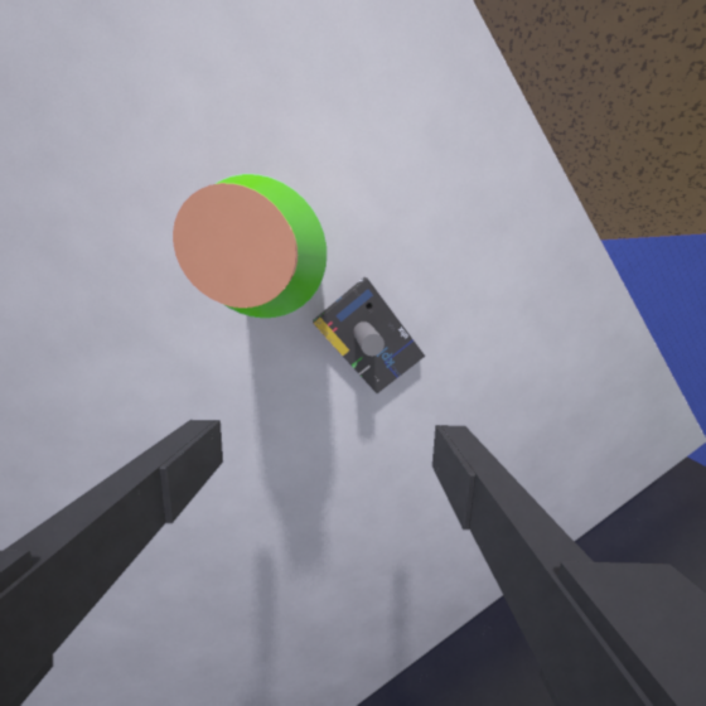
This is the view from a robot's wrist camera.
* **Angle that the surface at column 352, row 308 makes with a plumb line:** 90°
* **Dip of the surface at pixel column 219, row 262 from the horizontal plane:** 0°
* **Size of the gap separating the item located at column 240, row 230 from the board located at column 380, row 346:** 0.8 in
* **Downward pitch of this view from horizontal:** 69°
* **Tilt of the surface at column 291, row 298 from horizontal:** 61°
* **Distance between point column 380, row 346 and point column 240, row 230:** 4.1 in
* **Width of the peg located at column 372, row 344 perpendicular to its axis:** 0.5 in
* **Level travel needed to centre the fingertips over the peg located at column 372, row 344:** 1.7 in
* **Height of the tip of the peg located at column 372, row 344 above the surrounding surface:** 1.2 in
